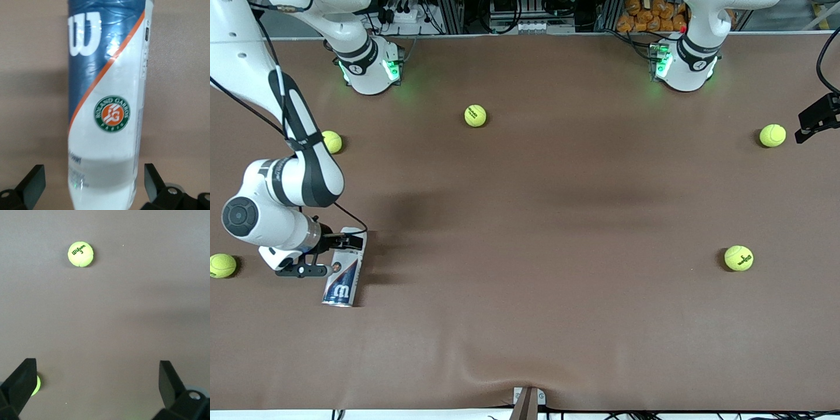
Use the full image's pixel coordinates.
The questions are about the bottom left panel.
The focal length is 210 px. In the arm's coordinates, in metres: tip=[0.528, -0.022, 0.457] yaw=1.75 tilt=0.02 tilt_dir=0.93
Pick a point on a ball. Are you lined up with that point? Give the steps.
Ball: at (80, 254)
Where the gripper would land: (106, 298)
Gap right in the picture ≈ -0.062 m
Gap up in the picture ≈ 0.127 m
Picture right, in the arm's axes = (cos(yaw), sin(yaw)) = (cos(1.75), sin(1.75)) = (-0.178, 0.984)
Picture up, in the arm's axes = (-sin(yaw), cos(yaw)) = (-0.984, -0.178)
Move = gap right × picture right + gap up × picture up = -0.062 × (-0.178, 0.984) + 0.127 × (-0.984, -0.178) = (-0.114, -0.084) m
New position = tip + move = (0.528, -0.022) + (-0.114, -0.084) = (0.414, -0.106) m
Length of the move = √((-0.114)² + (-0.084)²) = 0.142 m
Lined up (within 0.02 m)? 0.142 ≥ 0.02, so no
